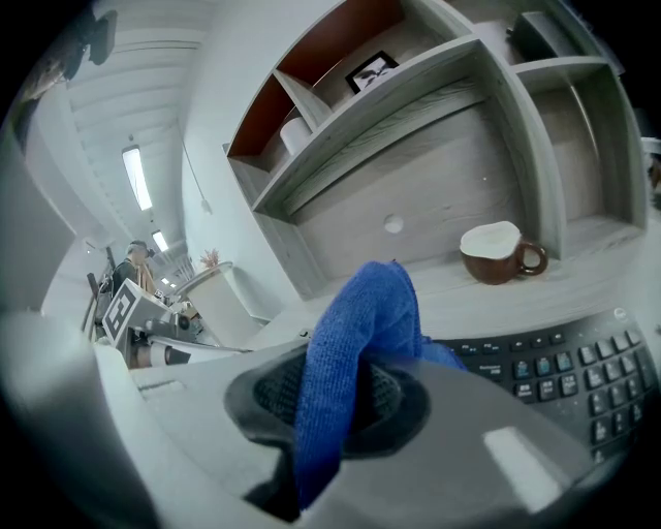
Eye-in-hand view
What depth would a depth sensor at the camera report for the cloth at (356, 351)? [cm] Answer in JSON. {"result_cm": 7.5}
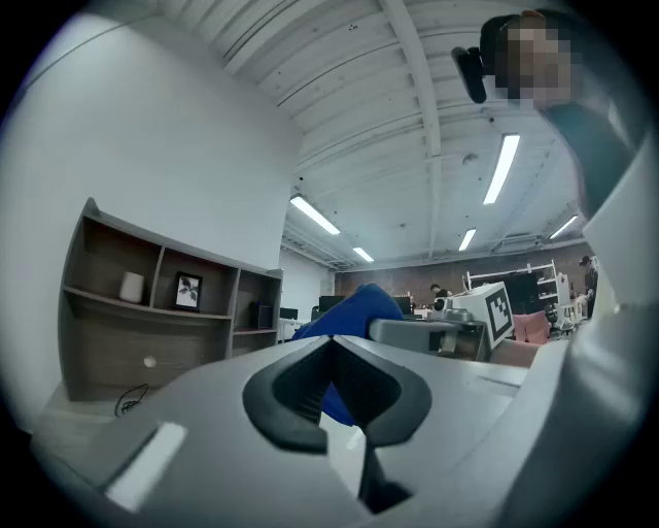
What depth would a depth sensor at the camera report for the cloth at (350, 316)? [cm] Answer in JSON. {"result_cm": 15.5}
